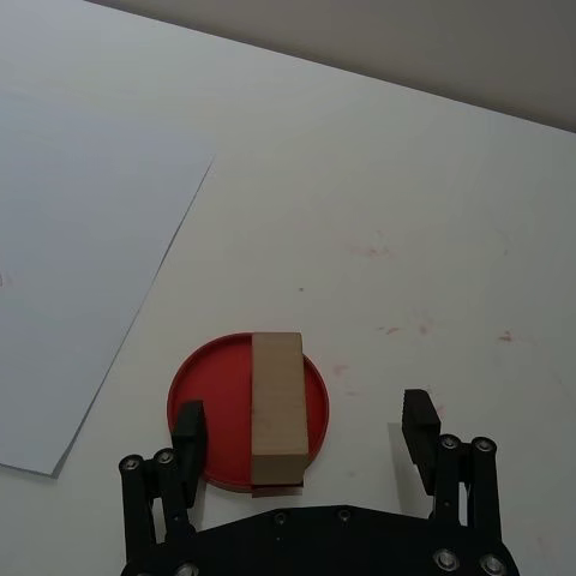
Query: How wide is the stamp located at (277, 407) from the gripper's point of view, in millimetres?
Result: Around 19 millimetres across.
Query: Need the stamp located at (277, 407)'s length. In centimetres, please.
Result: I'd put the stamp located at (277, 407) at 5.6 centimetres.
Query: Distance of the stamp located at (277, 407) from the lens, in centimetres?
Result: Roughly 16.7 centimetres from the viewpoint.
